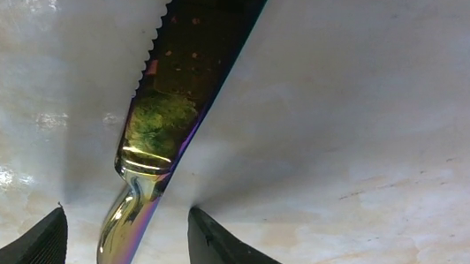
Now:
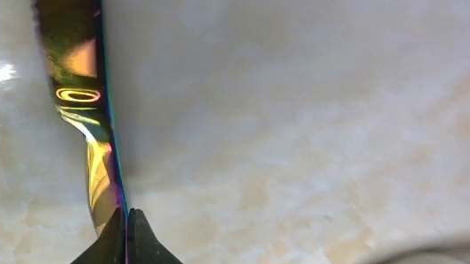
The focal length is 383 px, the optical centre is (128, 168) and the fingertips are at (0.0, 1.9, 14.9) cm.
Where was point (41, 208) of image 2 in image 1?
[39, 201]
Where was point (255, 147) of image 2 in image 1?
[287, 192]
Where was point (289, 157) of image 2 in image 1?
[330, 210]
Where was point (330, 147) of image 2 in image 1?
[389, 210]
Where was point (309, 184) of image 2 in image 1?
[354, 240]
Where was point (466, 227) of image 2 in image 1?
out of view
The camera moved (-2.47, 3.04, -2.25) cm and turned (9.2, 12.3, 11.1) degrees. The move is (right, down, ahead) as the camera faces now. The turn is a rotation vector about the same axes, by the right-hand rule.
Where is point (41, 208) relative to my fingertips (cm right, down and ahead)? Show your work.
Match in image 1: (39, 201)
Lens distortion: small
Corrected for the turn = (39, 201) rotated by (-9.2, -12.3, -11.1) degrees = (-42, 296)
Parallax in y = 296 - 208 = 88 px
Pixels from centre = 296 - 168 = 128 px
Depth = (focal length * move down - pixels from centre * move ahead) / parallax = (383 * 3.04 - 128 * (-2.25)) / 88 = (1164.32 - (-288)) / 88 = 1452.32 / 88 = 16.5 cm
Right of the camera = (x - centre x) * depth / focal length = (41 - 128) * 16.5 / 383 = -3.7 cm
Down from the camera = (y - centre y) * depth / focal length = (208 - 168) * 16.5 / 383 = 1.7 cm
Offset = (right, down, depth) - fingertips = (-3.7, 1.7, 16.5) - (0.0, 1.9, 14.9) = (-3.7, -0.2, 1.6) cm
Between the fingers? maybe
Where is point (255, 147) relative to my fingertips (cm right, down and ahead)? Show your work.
Match in image 1: (287, 192)
Lens distortion: small
Corrected for the turn = (287, 192) rotated by (-9.2, -12.3, -11.1) degrees = (207, 229)
Parallax in y = 229 - 147 = 82 px
Pixels from centre = 229 - 168 = 61 px
Depth = (focal length * move down - pixels from centre * move ahead) / parallax = (383 * 3.04 - 61 * (-2.25)) / 82 = (1164.32 - (-137.25)) / 82 = 1301.57 / 82 = 15.9 cm
Right of the camera = (x - centre x) * depth / focal length = (255 - 128) * 15.9 / 383 = 5.3 cm
Down from the camera = (y - centre y) * depth / focal length = (147 - 168) * 15.9 / 383 = -0.9 cm
Offset = (right, down, depth) - fingertips = (5.3, -0.9, 15.9) - (0.0, 1.9, 14.9) = (5.3, -2.8, 1.0) cm
Between the fingers? no
